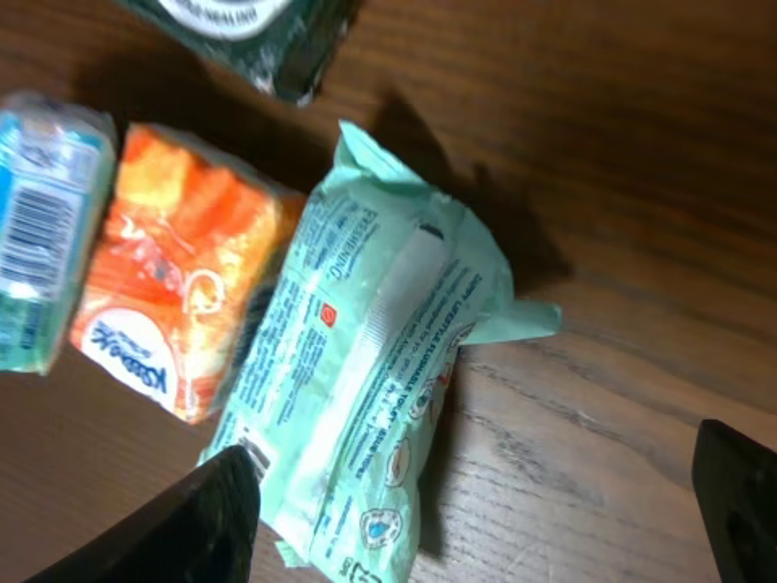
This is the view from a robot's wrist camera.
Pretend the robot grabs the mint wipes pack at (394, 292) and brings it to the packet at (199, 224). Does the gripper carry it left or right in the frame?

left

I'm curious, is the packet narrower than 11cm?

Yes

